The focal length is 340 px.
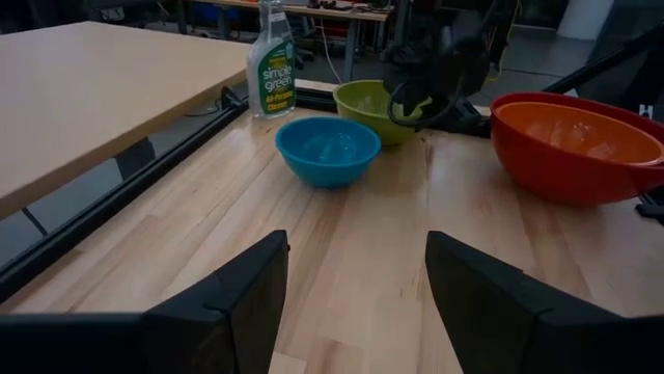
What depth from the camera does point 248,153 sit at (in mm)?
579

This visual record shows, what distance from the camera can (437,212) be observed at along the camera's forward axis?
476 mm

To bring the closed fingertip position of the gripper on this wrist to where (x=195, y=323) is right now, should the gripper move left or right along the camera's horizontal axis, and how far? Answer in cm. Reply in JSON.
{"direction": "left", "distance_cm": 2.9}

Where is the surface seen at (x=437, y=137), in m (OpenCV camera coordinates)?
(0.206, -0.105, 0.673)

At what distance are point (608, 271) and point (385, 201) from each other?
0.28 metres

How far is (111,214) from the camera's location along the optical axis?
0.43 meters

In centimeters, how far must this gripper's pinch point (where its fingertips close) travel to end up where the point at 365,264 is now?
28.9

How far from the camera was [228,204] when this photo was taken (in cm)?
46.4

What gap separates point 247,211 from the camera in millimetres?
454

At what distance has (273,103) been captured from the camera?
0.68 metres

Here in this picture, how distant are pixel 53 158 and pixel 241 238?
294 millimetres

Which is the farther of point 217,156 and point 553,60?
point 553,60

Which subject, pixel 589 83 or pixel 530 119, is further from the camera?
pixel 589 83

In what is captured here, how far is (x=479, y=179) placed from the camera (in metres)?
0.56

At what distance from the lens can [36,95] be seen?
2.056 feet

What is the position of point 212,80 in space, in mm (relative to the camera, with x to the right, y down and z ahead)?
(-273, -245, 748)

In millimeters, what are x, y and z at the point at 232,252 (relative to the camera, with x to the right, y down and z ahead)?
(-118, 73, 391)

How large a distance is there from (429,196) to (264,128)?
0.35 metres

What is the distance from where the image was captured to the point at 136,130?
1.808ft

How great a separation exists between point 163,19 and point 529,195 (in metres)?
3.82

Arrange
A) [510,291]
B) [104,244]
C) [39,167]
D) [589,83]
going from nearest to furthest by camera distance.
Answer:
[510,291]
[104,244]
[39,167]
[589,83]

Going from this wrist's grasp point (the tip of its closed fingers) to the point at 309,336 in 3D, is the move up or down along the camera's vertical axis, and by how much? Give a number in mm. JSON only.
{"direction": "down", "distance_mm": 117}

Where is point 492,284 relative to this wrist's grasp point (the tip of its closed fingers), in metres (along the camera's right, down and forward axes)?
(0.024, 0.001, -0.038)

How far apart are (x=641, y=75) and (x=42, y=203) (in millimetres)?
926

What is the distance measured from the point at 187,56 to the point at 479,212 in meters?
0.82

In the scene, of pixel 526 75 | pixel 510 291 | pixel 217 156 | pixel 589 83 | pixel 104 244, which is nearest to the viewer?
pixel 510 291
